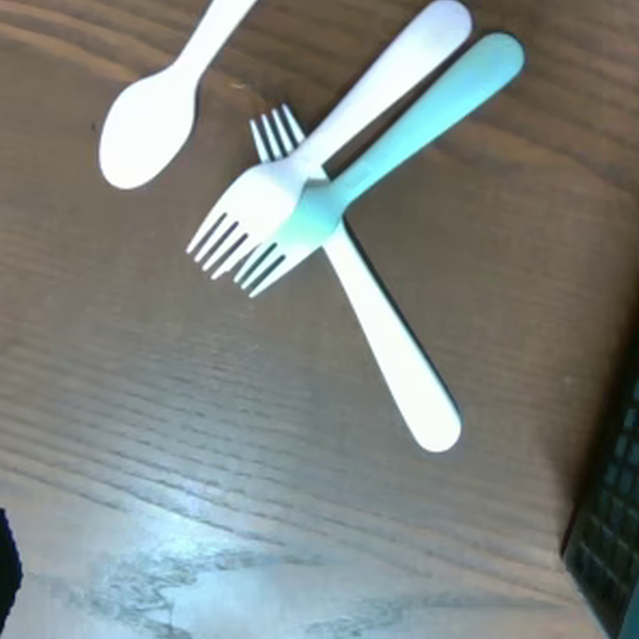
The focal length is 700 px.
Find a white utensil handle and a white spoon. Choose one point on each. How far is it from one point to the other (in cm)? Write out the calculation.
White utensil handle: pixel (416, 384), depth ≈ 30.5 cm
White spoon: pixel (147, 125), depth ≈ 29.5 cm
Gap across the image ≈ 15.9 cm
Depth gap = 30.5 - 29.5 = 1.0 cm
Straight-line distance = √(gap across the image² + depth gap²) = √(15.9² + 1.0²) = 15.9 cm
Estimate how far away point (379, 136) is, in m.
0.303
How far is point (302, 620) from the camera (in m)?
0.304
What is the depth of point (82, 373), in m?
0.298
